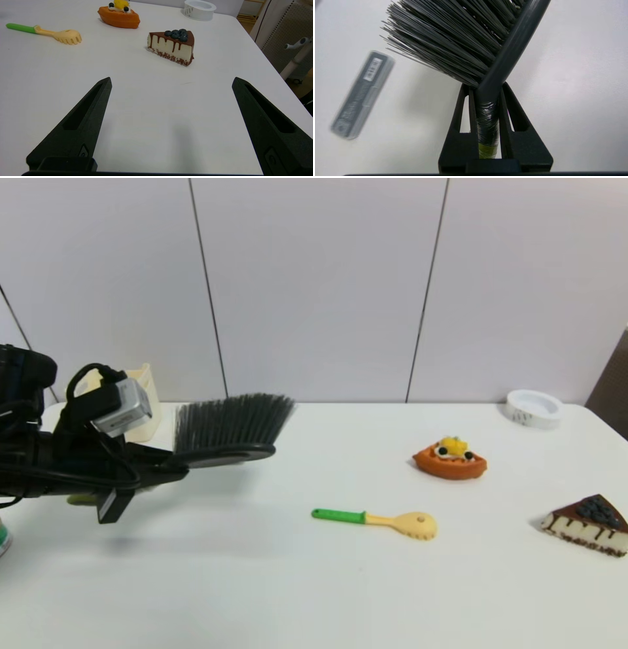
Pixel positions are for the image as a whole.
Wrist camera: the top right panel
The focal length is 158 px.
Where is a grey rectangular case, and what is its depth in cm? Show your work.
Pixel: (361, 92)
Opposite edges: (341, 137), (385, 54)
Size in pixels = sqrt((385 - 341)^2 + (137 - 54)^2) = 94 px
True size: about 12.9 cm
Depth = focal length * true size / size in pixels = 158 * 12.9 / 94 = 21.7 cm
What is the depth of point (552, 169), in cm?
18.6
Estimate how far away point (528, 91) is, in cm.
21.0
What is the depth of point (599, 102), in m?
0.195
